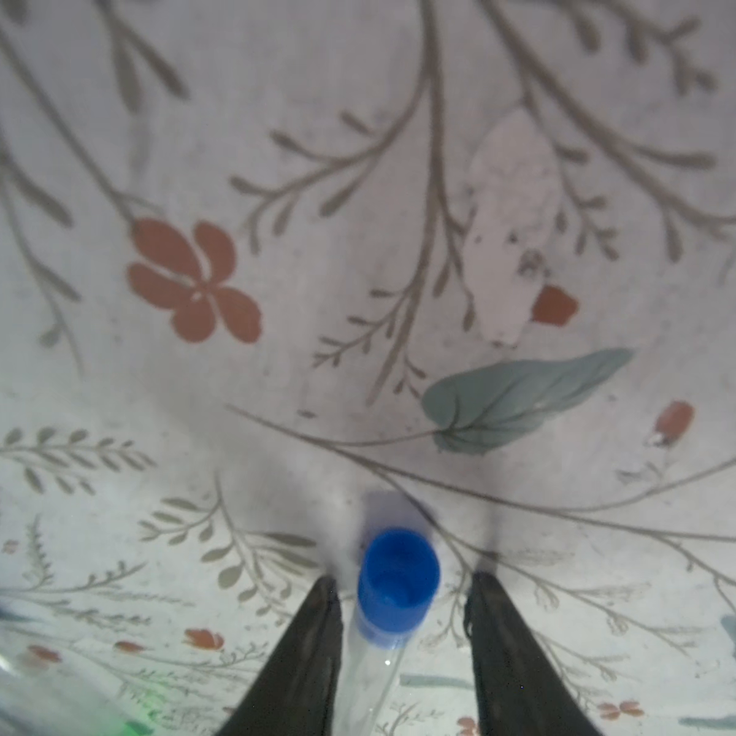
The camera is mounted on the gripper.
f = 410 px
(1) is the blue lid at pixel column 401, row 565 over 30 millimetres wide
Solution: nope
